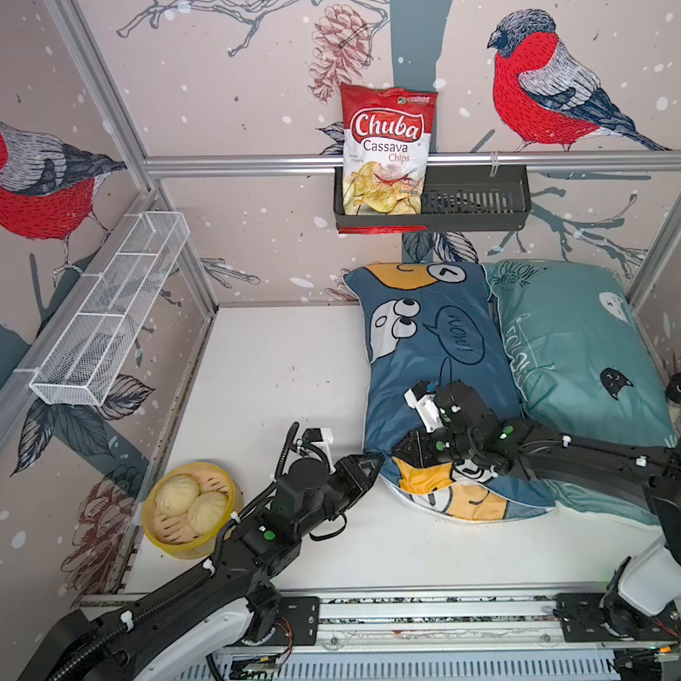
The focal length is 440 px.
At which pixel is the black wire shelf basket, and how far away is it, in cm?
(457, 198), 108.4 cm
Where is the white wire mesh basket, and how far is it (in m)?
(113, 299), 0.813 m
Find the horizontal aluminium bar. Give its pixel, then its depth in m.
(150, 158), 0.943 m
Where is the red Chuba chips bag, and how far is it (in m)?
(388, 131), 0.844 m
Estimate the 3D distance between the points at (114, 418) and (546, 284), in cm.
99.2
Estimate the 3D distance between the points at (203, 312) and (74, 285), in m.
0.499
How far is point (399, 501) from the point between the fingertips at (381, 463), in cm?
8.7
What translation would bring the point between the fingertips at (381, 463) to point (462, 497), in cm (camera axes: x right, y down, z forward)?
15.7, 8.0, 5.0
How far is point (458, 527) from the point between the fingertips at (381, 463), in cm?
20.4
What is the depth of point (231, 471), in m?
0.914
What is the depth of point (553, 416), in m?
0.869
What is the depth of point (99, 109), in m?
0.841
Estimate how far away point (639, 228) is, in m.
1.093
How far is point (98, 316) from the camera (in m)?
0.771
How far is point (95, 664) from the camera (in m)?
0.413
